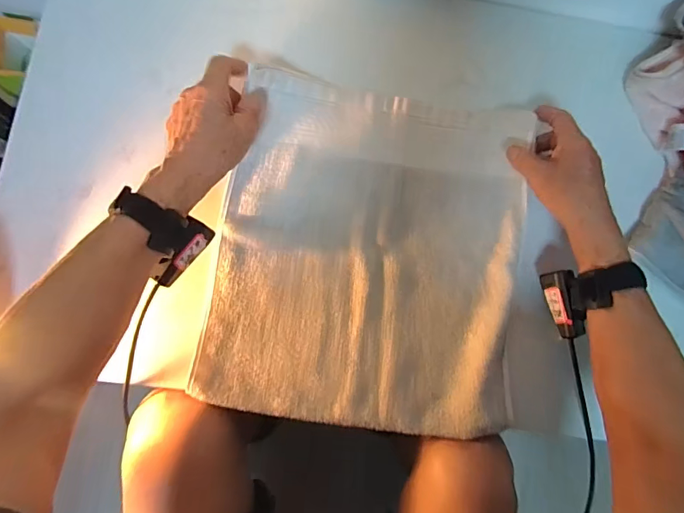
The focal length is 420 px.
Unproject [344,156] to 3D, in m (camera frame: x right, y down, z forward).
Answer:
(0.004, -0.109, 0.461)

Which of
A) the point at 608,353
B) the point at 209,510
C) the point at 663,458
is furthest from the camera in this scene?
the point at 209,510

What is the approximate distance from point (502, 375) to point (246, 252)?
29.9 cm

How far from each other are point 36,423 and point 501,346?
0.389m

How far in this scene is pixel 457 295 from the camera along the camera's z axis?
44.8 cm

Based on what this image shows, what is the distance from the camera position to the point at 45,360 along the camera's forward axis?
283 mm

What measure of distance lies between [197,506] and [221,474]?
0.033m

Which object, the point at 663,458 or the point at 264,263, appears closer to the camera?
the point at 663,458

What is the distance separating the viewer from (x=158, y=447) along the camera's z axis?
41.1 centimetres

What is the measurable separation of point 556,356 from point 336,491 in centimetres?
53.5

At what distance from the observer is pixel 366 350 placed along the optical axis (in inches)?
17.28

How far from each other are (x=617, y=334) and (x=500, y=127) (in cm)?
25.6

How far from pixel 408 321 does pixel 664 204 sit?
0.317 meters

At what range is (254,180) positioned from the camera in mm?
461

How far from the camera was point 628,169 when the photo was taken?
0.485 m

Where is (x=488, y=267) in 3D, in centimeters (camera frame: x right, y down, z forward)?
(16.1, 1.2, 44.7)

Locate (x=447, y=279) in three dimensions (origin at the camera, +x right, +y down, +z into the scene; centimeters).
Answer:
(11.6, 2.5, 45.0)

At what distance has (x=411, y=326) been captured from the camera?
0.443 m

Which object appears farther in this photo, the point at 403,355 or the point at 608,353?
the point at 403,355

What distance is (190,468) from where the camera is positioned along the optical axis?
0.413 m

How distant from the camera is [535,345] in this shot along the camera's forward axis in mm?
458

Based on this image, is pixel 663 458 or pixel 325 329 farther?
pixel 325 329

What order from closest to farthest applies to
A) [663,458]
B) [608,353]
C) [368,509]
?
[663,458]
[608,353]
[368,509]
